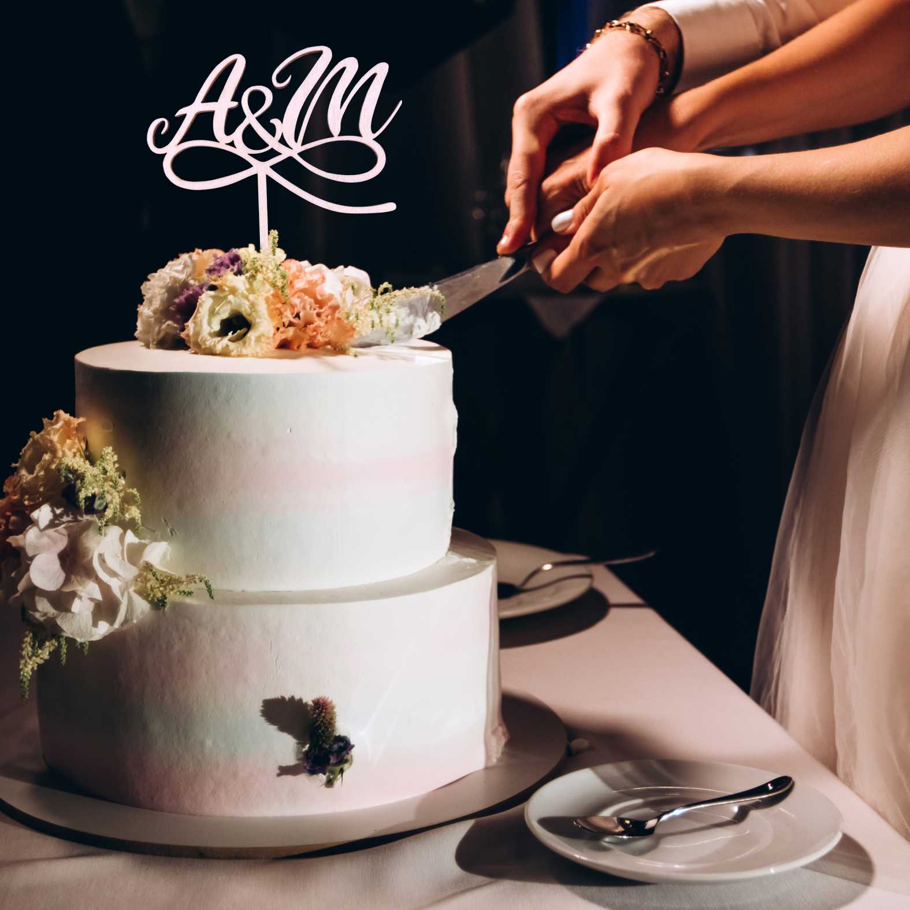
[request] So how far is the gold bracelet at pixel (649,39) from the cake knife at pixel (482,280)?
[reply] around 0.220 m
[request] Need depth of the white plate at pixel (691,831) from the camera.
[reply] around 0.908 m
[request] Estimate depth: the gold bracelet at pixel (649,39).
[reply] around 1.232 m
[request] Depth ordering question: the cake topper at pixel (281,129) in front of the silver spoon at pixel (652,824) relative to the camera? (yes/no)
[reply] no
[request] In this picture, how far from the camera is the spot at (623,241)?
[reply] around 1.157 m
